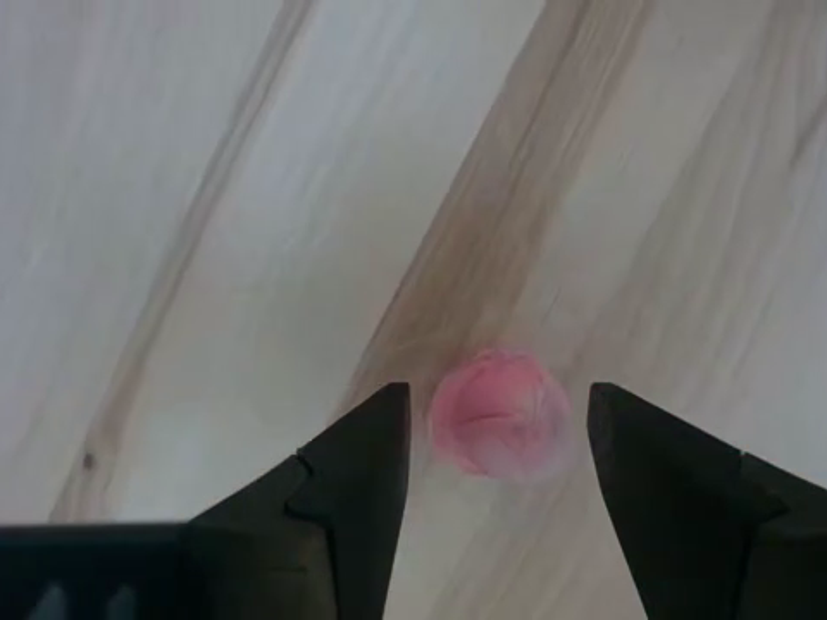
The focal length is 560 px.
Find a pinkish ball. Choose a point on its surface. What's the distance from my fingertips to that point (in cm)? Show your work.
Where the fingertips would meet: at (506, 412), depth ≈ 11.0 cm
Pinkish ball: at (498, 414), depth ≈ 12.7 cm
Forward = object depth − fingertip depth = 12.7 − 11.0 = 1.7 cm
Right of the fingertips ≈ 0.0 cm
Down from the fingertips ≈ 0.3 cm
Distance = √(forward² + right² + down²) = √(1.7² + 0.0² + 0.3²) = 1.7 cm
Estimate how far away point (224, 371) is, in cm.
12.5
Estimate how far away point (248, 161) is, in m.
0.117
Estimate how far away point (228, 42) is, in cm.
11.1
